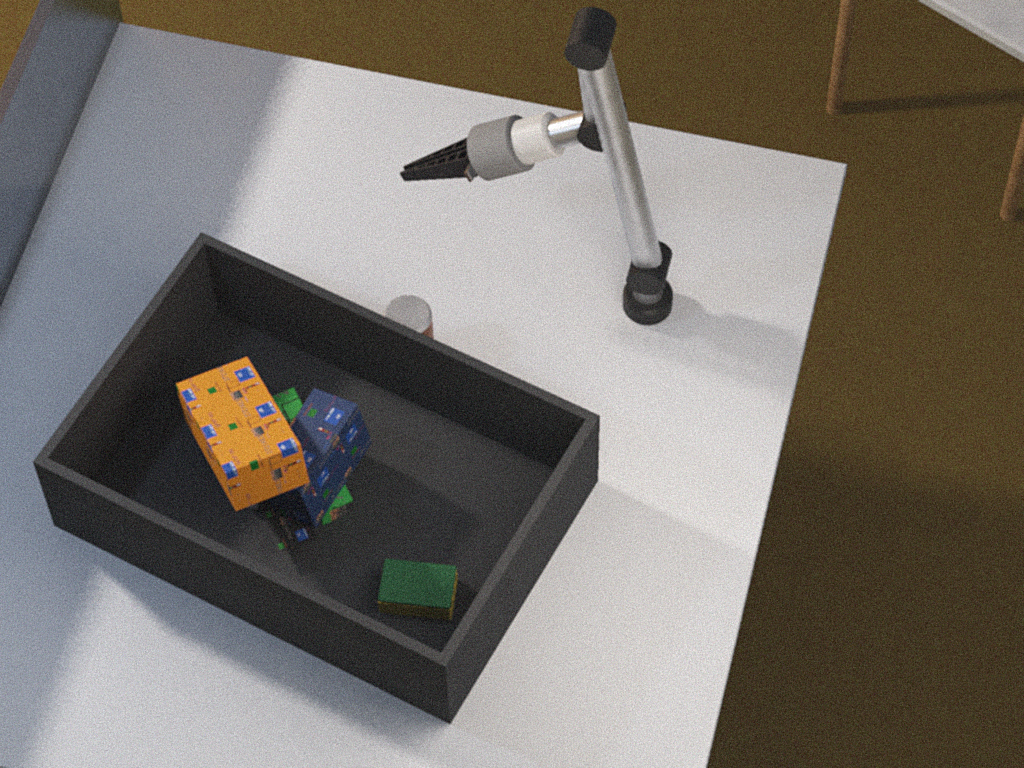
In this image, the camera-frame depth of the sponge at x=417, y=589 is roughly 3.5 metres.
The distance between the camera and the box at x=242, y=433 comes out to 3.4 metres.
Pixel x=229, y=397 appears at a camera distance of 3.5 metres.
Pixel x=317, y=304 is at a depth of 3.6 metres.
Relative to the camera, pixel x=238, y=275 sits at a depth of 3.6 metres.
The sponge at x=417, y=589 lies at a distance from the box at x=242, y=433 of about 0.3 metres.
